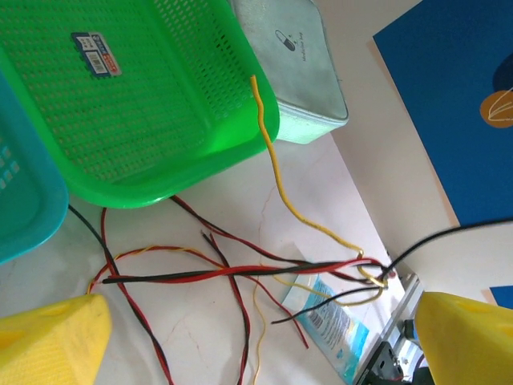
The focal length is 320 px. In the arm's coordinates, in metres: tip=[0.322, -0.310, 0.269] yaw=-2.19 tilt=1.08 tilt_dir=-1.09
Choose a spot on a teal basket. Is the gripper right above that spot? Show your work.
Teal basket: pixel (33, 188)
Spot straight below the gripper: (72, 332)
Gap right in the image ≈ -0.061 m
Gap up in the image ≈ 0.081 m
Image right, in the arm's axes = (cos(yaw), sin(yaw)) = (cos(-2.19), sin(-2.19)) = (-0.580, -0.814)
Image up, in the arm's axes = (-sin(yaw), cos(yaw)) = (0.814, -0.580)
Move = gap right · image right + gap up · image up = -0.061 · (-0.580, -0.814) + 0.081 · (0.814, -0.580) = (0.101, 0.003) m
Target = tip + move = (0.322, -0.310) + (0.101, 0.003) = (0.423, -0.307) m
Distance to move = √(0.101² + 0.003²) = 0.101 m
Lined up (within 0.02 m)? 0.101 ≥ 0.02, so no
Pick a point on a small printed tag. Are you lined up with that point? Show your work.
Small printed tag: pixel (91, 44)
Spot straight below the gripper: (72, 332)
Gap right in the image ≈ -0.053 m (measured parallel to the ground, though from here the point appears right of the landing spot)
Gap up in the image ≈ 0.295 m
Image right, in the arm's axes = (cos(yaw), sin(yaw)) = (cos(-2.19), sin(-2.19)) = (-0.580, -0.814)
Image up, in the arm's axes = (-sin(yaw), cos(yaw)) = (0.814, -0.580)
Move = gap right · image right + gap up · image up = -0.053 · (-0.580, -0.814) + 0.295 · (0.814, -0.580) = (0.271, -0.128) m
Target = tip + move = (0.322, -0.310) + (0.271, -0.128) = (0.593, -0.438) m
Distance to move = √(0.271² + (-0.128)²) = 0.300 m
Lined up (within 0.02 m)? 0.300 ≥ 0.02, so no
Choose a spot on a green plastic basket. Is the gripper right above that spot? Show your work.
Green plastic basket: pixel (136, 135)
Spot straight below the gripper: (72, 332)
Gap right in the image ≈ 0.017 m
Gap up in the image ≈ 0.205 m
Image right, in the arm's axes = (cos(yaw), sin(yaw)) = (cos(-2.19), sin(-2.19)) = (-0.580, -0.814)
Image up, in the arm's axes = (-sin(yaw), cos(yaw)) = (0.814, -0.580)
Move = gap right · image right + gap up · image up = 0.017 · (-0.580, -0.814) + 0.205 · (0.814, -0.580) = (0.157, -0.133) m
Target = tip + move = (0.322, -0.310) + (0.157, -0.133) = (0.479, -0.443) m
Distance to move = √(0.157² + (-0.133)²) = 0.206 m
Lined up (within 0.02 m)? 0.206 ≥ 0.02, so no
